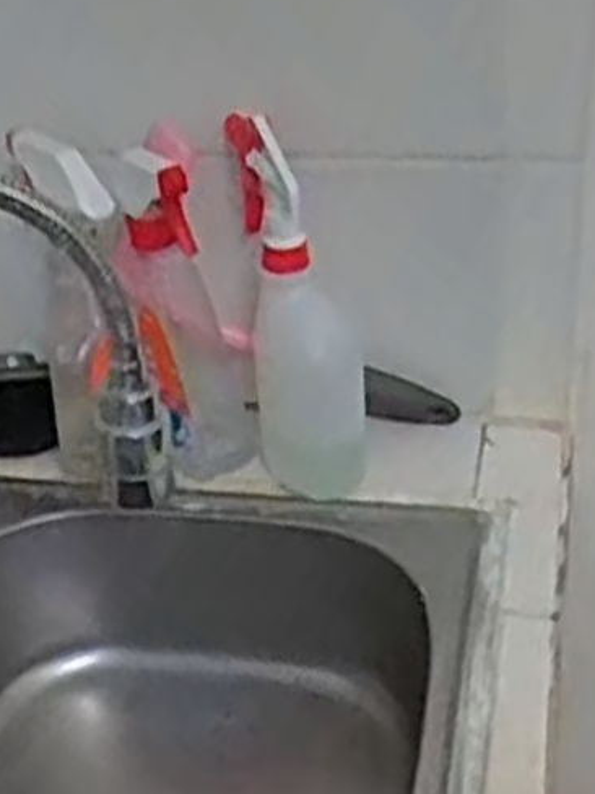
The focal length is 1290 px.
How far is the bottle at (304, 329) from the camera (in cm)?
88.3
